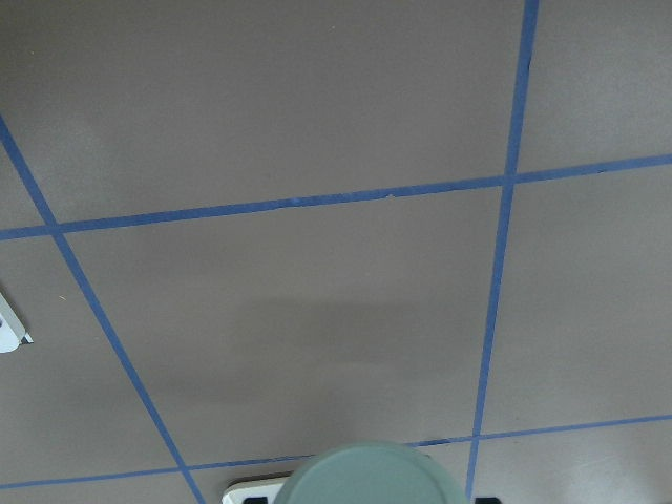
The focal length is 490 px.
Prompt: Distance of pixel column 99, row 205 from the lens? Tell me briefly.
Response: The camera is 41.6 centimetres from pixel column 99, row 205.

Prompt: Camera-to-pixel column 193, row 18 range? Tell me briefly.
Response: Looks like 33.4 centimetres.

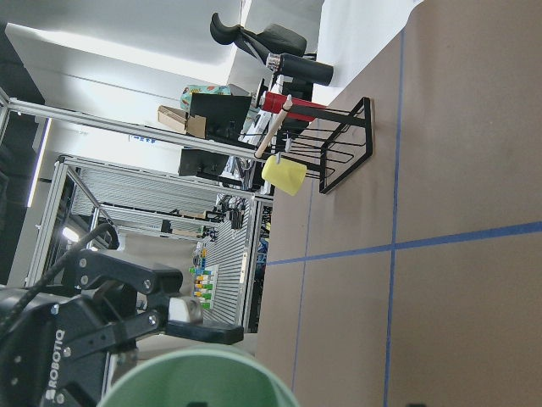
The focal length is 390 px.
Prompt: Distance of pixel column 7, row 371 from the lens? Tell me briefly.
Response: The camera is 24.1 centimetres from pixel column 7, row 371.

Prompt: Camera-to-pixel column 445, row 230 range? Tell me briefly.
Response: Looks like 50.6 centimetres.

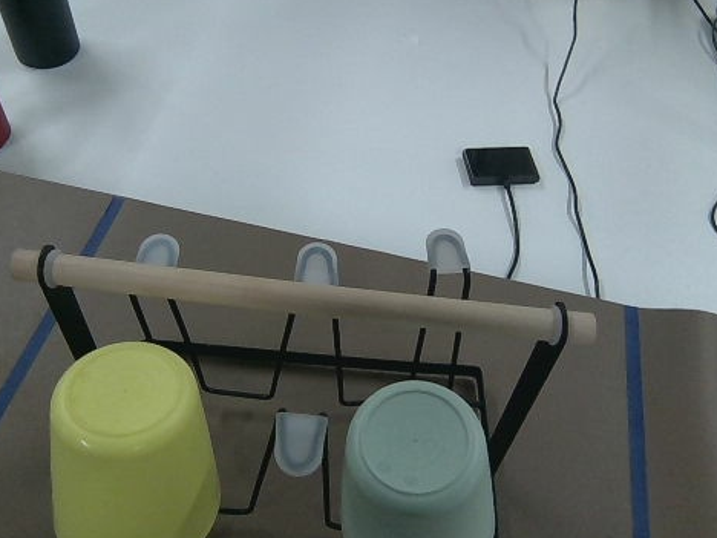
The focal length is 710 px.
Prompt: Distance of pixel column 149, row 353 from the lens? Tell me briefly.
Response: The camera is 30.4 centimetres from pixel column 149, row 353.

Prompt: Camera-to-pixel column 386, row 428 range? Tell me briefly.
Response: Looks like 29.6 centimetres.

